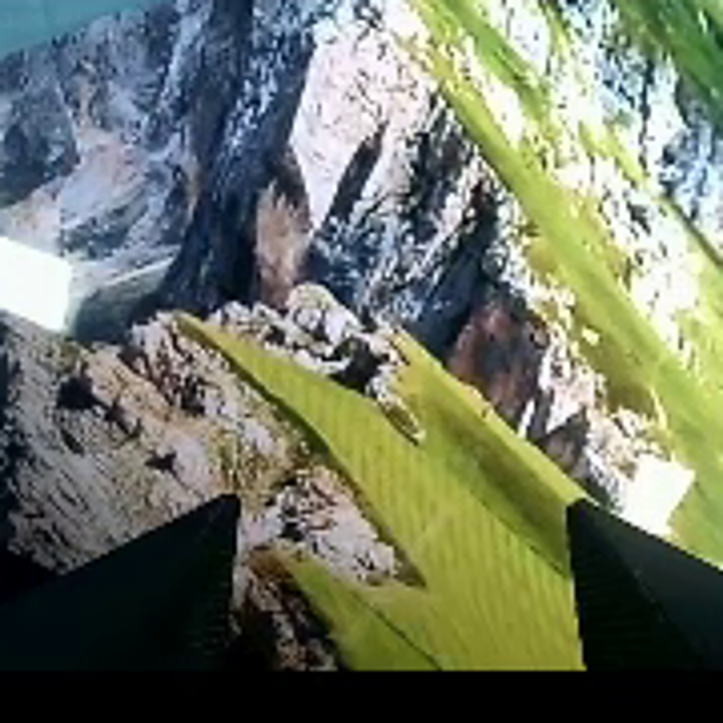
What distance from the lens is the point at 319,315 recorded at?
0.399 metres

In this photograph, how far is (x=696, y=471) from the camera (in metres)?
0.361

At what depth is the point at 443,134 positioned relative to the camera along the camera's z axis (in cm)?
36.7

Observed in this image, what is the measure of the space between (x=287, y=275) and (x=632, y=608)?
27.7 centimetres

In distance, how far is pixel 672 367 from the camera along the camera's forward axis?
0.357 metres

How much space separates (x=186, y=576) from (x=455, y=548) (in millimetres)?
258

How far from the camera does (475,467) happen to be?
1.271 ft

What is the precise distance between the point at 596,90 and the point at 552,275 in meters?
0.070

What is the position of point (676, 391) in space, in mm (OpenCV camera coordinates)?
(121, 12, 358)

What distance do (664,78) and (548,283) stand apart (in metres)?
0.084

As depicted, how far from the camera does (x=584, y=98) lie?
0.348 m

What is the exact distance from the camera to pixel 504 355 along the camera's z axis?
377mm

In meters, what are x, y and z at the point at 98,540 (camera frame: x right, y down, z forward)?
(-0.134, 0.091, 0.465)

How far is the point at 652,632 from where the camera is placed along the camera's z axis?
13.8cm

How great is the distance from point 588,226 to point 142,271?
200 millimetres

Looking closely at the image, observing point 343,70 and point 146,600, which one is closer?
point 146,600

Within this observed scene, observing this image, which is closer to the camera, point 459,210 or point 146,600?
point 146,600

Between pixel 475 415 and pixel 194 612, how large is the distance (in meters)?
0.244

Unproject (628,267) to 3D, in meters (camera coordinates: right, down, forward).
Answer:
(0.102, -0.036, 0.355)

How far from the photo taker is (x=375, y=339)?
1.288 ft
